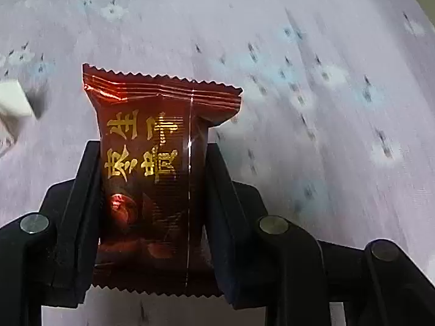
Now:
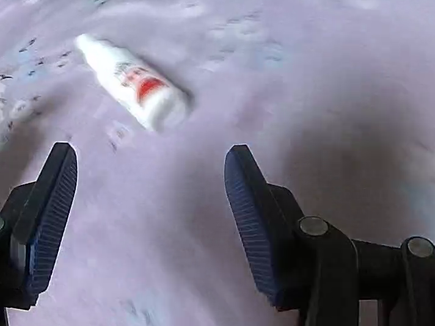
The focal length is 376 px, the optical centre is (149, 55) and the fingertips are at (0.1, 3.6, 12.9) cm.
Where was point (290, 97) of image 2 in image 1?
[58, 91]
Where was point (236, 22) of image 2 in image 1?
[13, 53]
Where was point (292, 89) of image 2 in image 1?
[57, 85]
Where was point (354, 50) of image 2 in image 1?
[105, 46]
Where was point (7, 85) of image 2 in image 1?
out of view
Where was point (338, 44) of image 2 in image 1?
[91, 46]
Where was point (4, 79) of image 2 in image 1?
out of view
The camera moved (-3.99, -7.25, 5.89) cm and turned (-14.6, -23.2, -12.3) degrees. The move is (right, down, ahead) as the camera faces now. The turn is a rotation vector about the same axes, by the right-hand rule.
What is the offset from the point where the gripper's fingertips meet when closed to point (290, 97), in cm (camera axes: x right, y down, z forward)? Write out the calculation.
Match in image 1: (58, 91)
Lens distortion: small
Without the rotation = (58, 91) rotated by (14.6, 23.2, 12.3) degrees = (217, -10)
Parallax in y = -10 − 97 = -107 px
Pixels from centre = -10 − 55 = -65 px
Depth = (focal length × move down − pixels from centre × move ahead) ÷ parallax = (376 × (-7.25) − (-65) × 5.89) ÷ (-107) = (-2726 − (-382.85)) ÷ (-107) = -2343.15 ÷ (-107) = 21.9 cm
Right of the camera ≈ 8.7 cm
Down from the camera ≈ 2.6 cm
From the fingertips = (right, down, depth) − fingertips = (8.7, 2.6, 21.9) − (0.1, 3.6, 12.9) = (8.6, -1.0, 9.0) cm
Between the fingers? no
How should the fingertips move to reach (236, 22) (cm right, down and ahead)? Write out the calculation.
Match in image 1: (13, 53)
Lens distortion: small
Without the rotation = (13, 53) rotated by (14.6, 23.2, 12.3) degrees = (182, -55)
Parallax in y = -55 − 22 = -77 px
Pixels from centre = -55 − 55 = -110 px
Depth = (focal length × move down − pixels from centre × move ahead) ÷ parallax = (376 × (-7.25) − (-110) × 5.89) ÷ (-77) = (-2726 − (-647.9)) ÷ (-77) = -2078.1 ÷ (-77) = 27.0 cm
Right of the camera ≈ 6.4 cm
Down from the camera ≈ -2.4 cm
From the fingertips = (right, down, depth) − fingertips = (6.4, -2.4, 27.0) − (0.1, 3.6, 12.9) = (6.3, -6.0, 14.1) cm
Between the fingers? no
